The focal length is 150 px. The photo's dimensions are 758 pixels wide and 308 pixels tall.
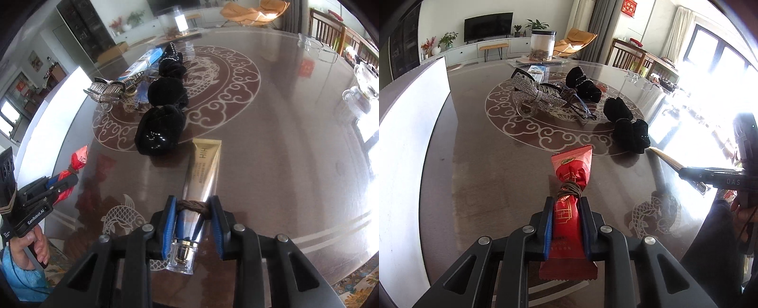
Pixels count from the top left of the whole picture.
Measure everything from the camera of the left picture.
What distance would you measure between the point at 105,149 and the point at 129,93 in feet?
0.436

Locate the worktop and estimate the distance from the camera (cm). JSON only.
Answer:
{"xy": [284, 142], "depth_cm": 14.9}

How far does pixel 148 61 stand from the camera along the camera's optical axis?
0.937 ft

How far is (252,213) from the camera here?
0.129 metres

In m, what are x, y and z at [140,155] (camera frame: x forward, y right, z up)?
(0.187, -0.069, 0.009)

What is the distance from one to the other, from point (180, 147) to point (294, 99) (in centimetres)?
18.9

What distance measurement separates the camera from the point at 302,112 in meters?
0.158

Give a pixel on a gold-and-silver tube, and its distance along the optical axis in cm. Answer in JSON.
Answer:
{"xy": [201, 173], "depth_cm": 13.8}

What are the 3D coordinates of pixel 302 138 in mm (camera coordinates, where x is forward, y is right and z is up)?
(144, 140, 31)

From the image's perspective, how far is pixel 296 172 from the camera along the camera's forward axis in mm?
131

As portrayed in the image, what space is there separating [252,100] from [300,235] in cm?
18.4

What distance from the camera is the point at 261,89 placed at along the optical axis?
7.45 inches

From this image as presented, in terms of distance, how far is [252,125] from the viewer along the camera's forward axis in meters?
0.167

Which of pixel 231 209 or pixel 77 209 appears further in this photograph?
pixel 77 209

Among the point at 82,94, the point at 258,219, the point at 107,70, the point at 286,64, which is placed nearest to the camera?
the point at 258,219

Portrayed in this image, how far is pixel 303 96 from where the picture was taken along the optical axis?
0.551 ft

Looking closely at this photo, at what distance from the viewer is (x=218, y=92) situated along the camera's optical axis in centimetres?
20.3

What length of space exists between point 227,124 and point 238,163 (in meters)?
0.054

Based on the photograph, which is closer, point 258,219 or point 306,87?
point 258,219
